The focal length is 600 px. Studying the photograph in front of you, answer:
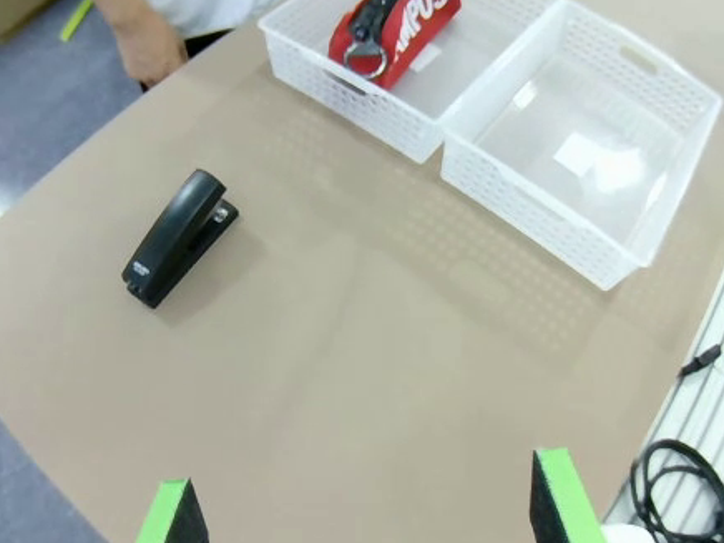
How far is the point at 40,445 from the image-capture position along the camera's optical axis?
1.403 feet

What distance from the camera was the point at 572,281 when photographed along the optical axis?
0.539 metres

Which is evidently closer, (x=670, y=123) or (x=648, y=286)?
(x=648, y=286)

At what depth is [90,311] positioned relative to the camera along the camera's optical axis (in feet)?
1.597

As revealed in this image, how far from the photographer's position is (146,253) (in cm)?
46.8

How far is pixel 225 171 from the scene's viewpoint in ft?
1.853

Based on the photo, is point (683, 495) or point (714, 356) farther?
point (714, 356)

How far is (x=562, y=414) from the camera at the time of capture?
0.478m

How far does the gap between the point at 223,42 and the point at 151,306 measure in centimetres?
33.7

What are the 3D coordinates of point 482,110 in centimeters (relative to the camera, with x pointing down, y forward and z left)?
(-16.0, 58.1, -12.1)

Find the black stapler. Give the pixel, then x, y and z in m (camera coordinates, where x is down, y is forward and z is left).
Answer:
(178, 234), at (-0.031, 0.474, 0.148)

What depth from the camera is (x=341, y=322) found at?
0.501 m

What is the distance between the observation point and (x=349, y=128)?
1.971 feet

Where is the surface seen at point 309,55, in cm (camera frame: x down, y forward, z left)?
(-20.5, 54.8, 4.6)

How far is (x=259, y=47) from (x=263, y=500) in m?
0.486

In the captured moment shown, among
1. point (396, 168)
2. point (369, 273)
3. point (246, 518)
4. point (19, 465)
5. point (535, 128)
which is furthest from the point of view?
point (19, 465)

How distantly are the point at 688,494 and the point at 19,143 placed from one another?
6.443ft

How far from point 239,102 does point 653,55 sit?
0.465 meters
